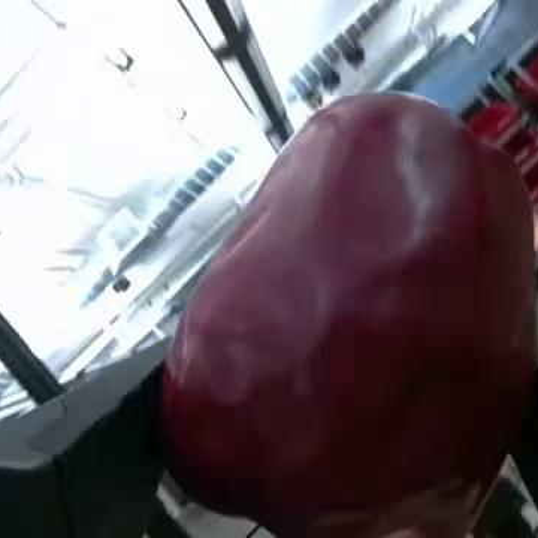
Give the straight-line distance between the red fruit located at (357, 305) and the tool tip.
1.6 in
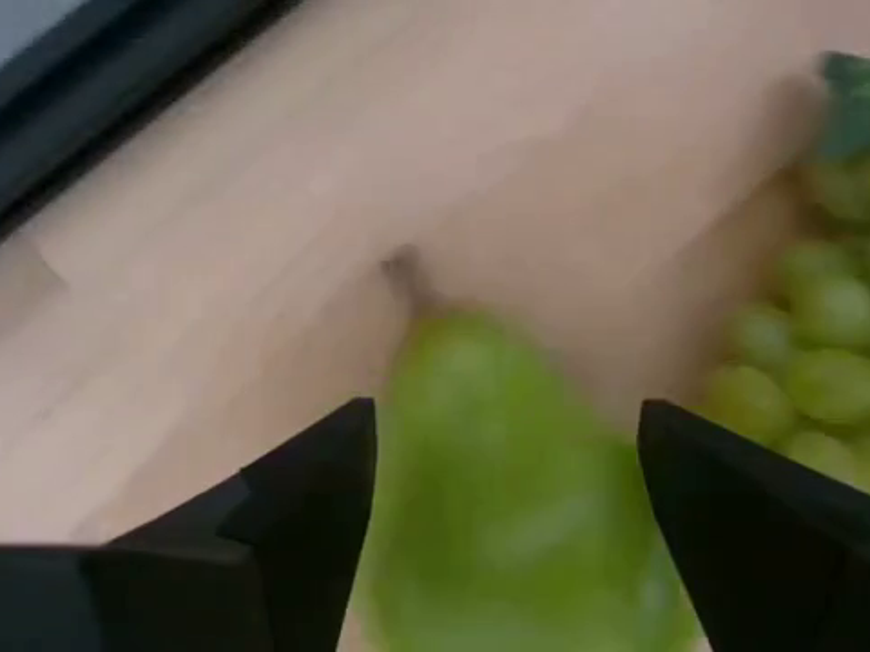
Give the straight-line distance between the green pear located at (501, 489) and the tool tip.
0.9 in
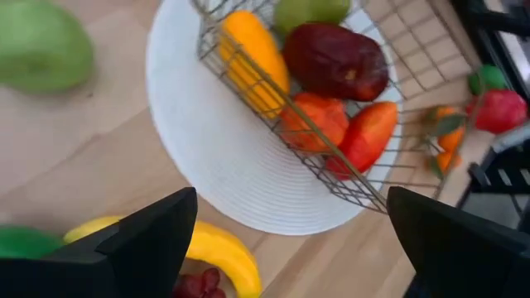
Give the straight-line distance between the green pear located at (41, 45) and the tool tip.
8.2 in
